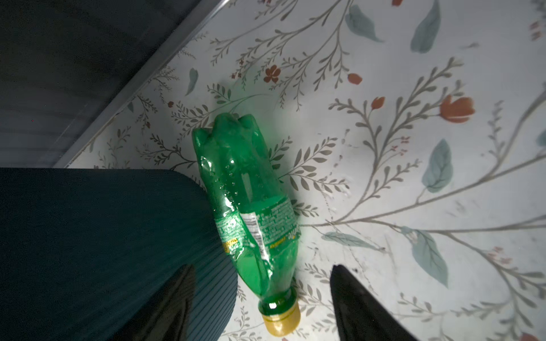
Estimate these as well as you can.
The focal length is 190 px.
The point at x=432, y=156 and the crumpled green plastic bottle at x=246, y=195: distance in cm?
12.3

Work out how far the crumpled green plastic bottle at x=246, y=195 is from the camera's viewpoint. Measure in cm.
13.1

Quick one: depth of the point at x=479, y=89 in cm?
11.2

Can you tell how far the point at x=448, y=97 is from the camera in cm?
11.8

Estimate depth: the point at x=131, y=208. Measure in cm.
12.7

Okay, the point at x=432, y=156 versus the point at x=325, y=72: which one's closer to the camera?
point at x=432, y=156

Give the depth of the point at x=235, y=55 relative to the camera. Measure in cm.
17.9

